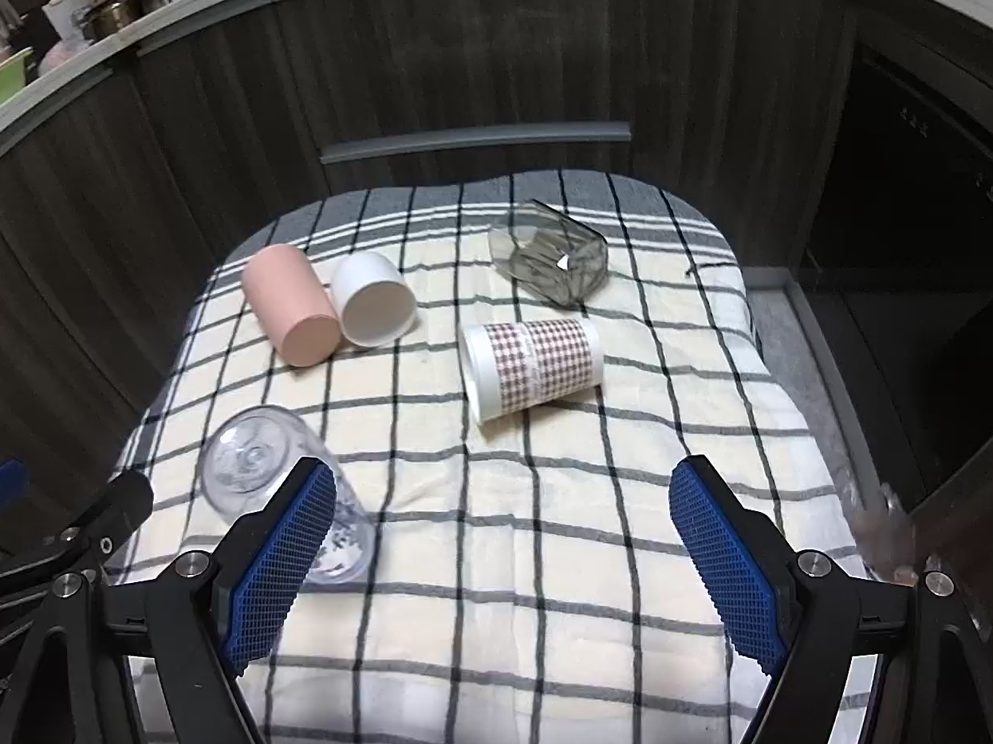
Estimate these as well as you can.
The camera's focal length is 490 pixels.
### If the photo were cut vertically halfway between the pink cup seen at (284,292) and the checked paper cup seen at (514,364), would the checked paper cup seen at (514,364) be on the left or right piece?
right

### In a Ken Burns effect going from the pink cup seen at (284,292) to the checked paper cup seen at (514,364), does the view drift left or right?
right

